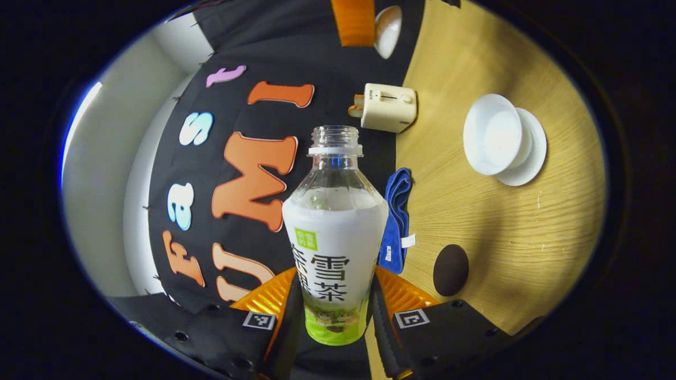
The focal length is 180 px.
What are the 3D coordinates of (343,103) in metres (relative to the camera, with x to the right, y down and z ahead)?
(0.021, -0.360, 0.598)

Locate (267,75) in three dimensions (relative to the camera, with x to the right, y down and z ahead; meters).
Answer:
(-0.305, -0.575, 0.600)

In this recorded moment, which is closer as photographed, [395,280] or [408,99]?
[395,280]

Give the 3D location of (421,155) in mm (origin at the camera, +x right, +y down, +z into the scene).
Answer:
(205, -95, 402)

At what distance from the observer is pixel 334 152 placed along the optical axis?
3.50 inches

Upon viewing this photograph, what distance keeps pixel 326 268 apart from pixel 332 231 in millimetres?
25

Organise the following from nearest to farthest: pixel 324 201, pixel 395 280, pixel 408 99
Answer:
pixel 324 201 < pixel 395 280 < pixel 408 99

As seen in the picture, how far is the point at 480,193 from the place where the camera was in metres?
0.180

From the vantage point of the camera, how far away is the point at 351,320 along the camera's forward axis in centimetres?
9.7

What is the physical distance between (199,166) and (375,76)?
0.816 metres

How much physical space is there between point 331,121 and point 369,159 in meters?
0.209

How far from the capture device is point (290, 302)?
0.084m

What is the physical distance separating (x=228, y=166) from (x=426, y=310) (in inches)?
27.53

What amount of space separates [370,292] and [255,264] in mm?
538

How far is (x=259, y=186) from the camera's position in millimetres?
553

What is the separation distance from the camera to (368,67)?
21.40 inches

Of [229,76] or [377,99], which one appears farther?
[229,76]

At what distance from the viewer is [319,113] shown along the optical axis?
612 mm

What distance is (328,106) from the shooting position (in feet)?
1.983

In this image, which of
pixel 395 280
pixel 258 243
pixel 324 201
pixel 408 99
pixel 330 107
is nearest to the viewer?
pixel 324 201

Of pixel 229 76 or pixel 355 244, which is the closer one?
pixel 355 244

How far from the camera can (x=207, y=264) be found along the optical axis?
52.6 centimetres

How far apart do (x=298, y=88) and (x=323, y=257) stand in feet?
2.392
